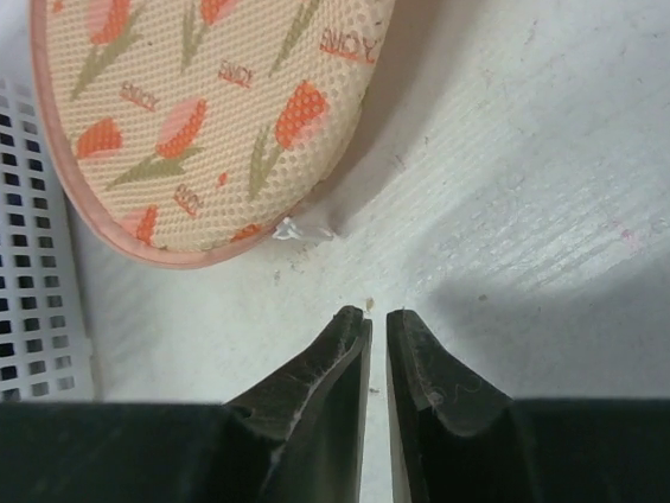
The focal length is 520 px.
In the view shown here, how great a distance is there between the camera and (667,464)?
0.096ft

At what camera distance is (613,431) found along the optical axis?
0.102 feet

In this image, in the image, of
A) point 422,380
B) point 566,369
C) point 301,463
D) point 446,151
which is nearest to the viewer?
point 301,463

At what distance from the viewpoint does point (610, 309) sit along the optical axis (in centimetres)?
13.4

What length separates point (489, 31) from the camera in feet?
0.507

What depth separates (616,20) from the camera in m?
0.132

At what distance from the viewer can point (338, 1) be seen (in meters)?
0.146

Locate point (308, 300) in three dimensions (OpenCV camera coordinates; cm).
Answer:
(-1.0, 1.9, 20.1)

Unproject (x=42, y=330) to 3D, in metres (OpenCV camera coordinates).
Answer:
(-0.140, 0.038, 0.261)

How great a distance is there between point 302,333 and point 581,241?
0.360ft

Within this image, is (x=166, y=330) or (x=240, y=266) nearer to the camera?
(x=240, y=266)

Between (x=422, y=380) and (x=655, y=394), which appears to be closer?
(x=422, y=380)

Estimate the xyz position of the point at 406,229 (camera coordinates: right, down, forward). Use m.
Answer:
(0.024, -0.007, 0.174)

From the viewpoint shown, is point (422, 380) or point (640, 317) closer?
point (422, 380)

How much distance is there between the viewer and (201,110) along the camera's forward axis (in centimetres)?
19.1

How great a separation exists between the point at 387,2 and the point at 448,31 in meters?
0.032

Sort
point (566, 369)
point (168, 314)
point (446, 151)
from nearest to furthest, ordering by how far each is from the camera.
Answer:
point (566, 369), point (446, 151), point (168, 314)

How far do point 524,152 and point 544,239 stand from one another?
0.087ft

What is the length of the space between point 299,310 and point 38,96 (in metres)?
0.146

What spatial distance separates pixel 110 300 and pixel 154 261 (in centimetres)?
11.2

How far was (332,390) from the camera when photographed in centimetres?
8.8

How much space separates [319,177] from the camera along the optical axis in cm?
15.8

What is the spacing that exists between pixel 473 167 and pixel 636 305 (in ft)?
0.203
